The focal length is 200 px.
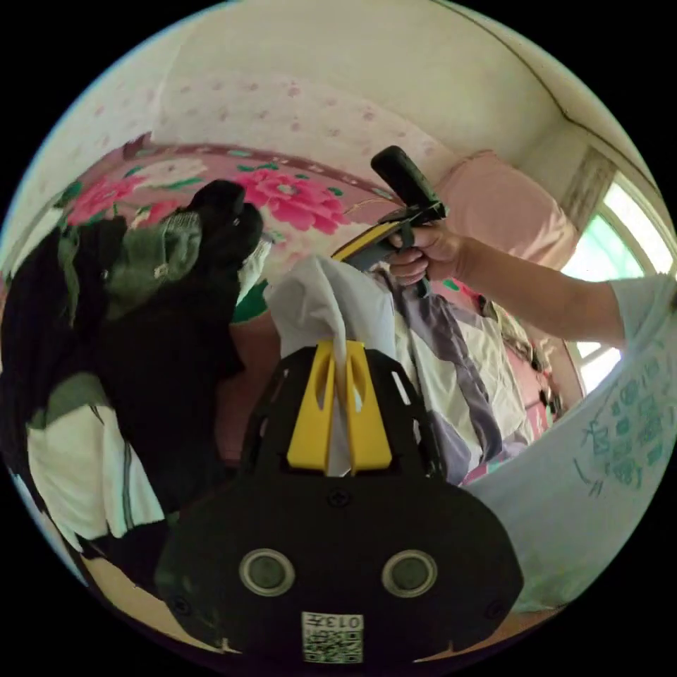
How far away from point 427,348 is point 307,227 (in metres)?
0.509

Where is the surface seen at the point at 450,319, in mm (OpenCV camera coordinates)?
(340, -77, 556)

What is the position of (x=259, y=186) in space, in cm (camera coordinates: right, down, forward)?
(-33.3, -64.9, 62.6)

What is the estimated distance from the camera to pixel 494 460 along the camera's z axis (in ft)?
1.239

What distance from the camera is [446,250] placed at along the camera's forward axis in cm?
20.5

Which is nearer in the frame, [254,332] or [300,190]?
[254,332]

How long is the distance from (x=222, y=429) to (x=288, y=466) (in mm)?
231

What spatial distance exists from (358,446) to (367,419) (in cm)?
1.3

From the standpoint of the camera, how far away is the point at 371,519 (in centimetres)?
4.0

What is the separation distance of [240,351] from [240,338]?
2.5 centimetres

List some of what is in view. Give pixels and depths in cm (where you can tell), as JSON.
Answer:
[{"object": "pink flowered bedsheet", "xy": [290, 197], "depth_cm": 64.7}, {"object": "white jacket", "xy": [320, 300]}, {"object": "window", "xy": [620, 233]}, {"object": "pink pillow", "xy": [515, 212]}]

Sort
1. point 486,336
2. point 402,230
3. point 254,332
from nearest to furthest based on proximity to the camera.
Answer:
point 402,230 → point 254,332 → point 486,336

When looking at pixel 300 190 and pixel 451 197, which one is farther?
pixel 451 197

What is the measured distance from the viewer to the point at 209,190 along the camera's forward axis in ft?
1.124

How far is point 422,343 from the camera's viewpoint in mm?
443

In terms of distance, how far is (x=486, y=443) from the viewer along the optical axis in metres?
0.368

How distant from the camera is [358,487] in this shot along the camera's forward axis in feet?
0.159

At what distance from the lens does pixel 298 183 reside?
2.517 ft
